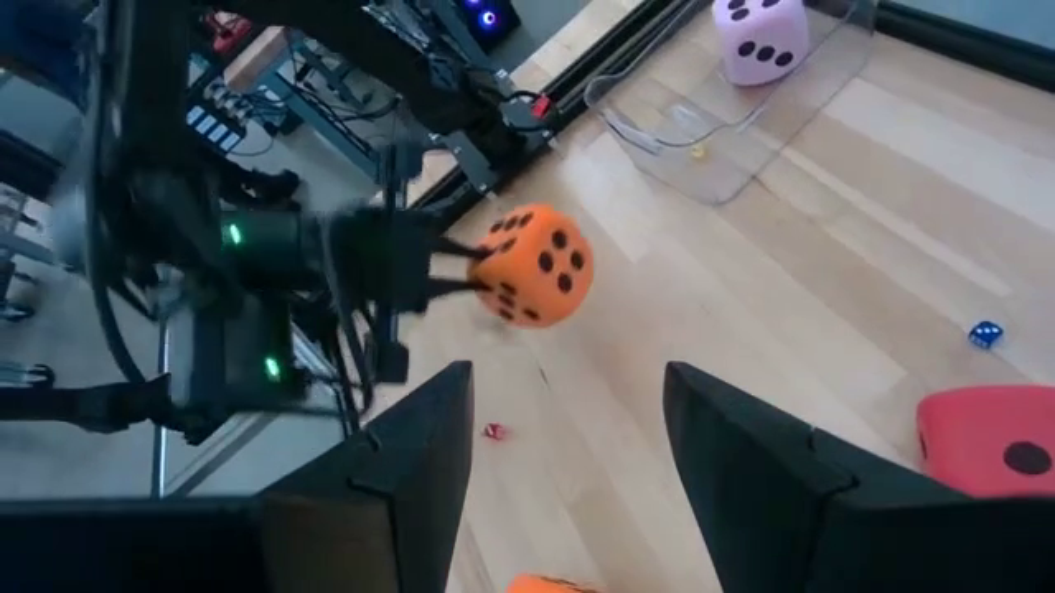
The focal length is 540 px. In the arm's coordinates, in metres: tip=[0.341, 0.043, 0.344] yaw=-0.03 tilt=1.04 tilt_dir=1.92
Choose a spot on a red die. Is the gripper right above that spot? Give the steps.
Red die: pixel (986, 425)
Where the gripper would land: (812, 561)
Gap right in the picture ≈ 0.110 m
Gap up in the picture ≈ 0.054 m
Picture right, in the arm's axes = (cos(yaw), sin(yaw)) = (cos(-0.03), sin(-0.03)) = (1.000, -0.030)
Picture up, in the arm's axes = (-sin(yaw), cos(yaw)) = (0.030, 1.000)
Move = gap right × picture right + gap up × picture up = 0.110 × (1.000, -0.030) + 0.054 × (0.030, 1.000) = (0.112, 0.051) m
Target = tip + move = (0.341, 0.043) + (0.112, 0.051) = (0.453, 0.094) m
Distance to move = √(0.112² + 0.051²) = 0.123 m
Lined up (within 0.02 m)? 0.123 ≥ 0.02, so no
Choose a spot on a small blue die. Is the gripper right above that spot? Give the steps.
Small blue die: pixel (986, 331)
Where the gripper would land: (812, 561)
Gap right in the picture ≈ 0.146 m
Gap up in the picture ≈ 0.134 m
Picture right, in the arm's axes = (cos(yaw), sin(yaw)) = (cos(-0.03), sin(-0.03)) = (1.000, -0.030)
Picture up, in the arm's axes = (-sin(yaw), cos(yaw)) = (0.030, 1.000)
Move = gap right × picture right + gap up × picture up = 0.146 × (1.000, -0.030) + 0.134 × (0.030, 1.000) = (0.150, 0.130) m
Target = tip + move = (0.341, 0.043) + (0.150, 0.130) = (0.491, 0.173) m
Distance to move = √(0.150² + 0.130²) = 0.198 m
Lined up (within 0.02 m)? 0.198 ≥ 0.02, so no
